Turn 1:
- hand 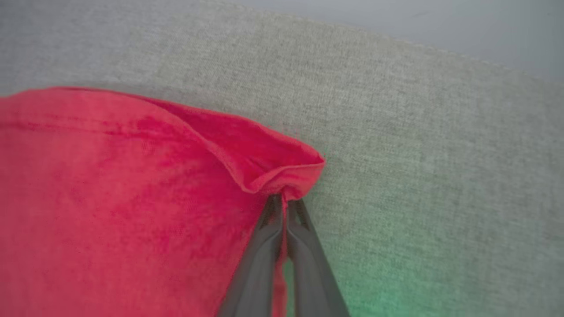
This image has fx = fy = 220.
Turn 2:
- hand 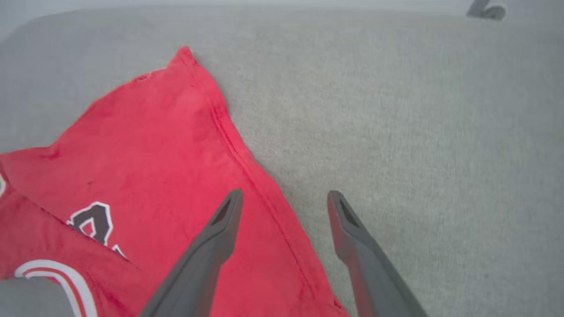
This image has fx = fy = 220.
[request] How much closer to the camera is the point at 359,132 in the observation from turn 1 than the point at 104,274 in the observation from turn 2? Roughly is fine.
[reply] 0.09 metres.
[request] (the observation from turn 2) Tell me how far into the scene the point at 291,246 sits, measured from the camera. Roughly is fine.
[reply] Approx. 0.18 metres.
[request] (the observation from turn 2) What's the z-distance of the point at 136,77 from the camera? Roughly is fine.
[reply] Approx. 0.26 metres.
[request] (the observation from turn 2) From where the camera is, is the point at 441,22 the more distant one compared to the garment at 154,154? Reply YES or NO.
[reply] YES.
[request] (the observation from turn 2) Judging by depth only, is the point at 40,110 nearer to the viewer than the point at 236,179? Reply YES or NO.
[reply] NO.
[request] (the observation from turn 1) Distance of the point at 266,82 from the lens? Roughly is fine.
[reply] Approx. 0.11 metres.
